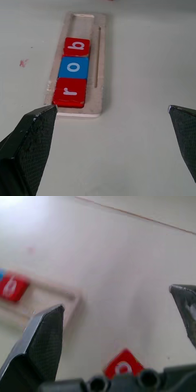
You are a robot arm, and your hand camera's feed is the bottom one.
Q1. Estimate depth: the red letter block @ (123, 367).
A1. Around 0.13m.

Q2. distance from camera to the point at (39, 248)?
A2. It's about 0.20m away.

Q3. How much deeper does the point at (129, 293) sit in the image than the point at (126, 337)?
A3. Around 0.02m deeper.

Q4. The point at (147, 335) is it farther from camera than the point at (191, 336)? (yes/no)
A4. Yes

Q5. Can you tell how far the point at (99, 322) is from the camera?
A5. 0.15m from the camera.

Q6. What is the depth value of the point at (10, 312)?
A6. The point at (10, 312) sits about 0.16m away.

